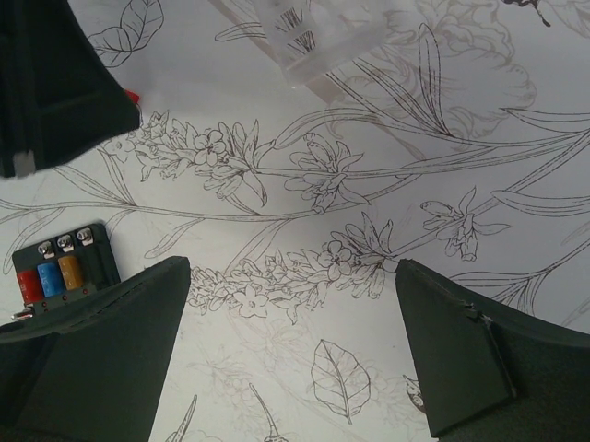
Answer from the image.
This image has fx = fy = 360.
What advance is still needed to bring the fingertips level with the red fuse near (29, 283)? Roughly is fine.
0.03 meters
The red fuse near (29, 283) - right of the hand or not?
no
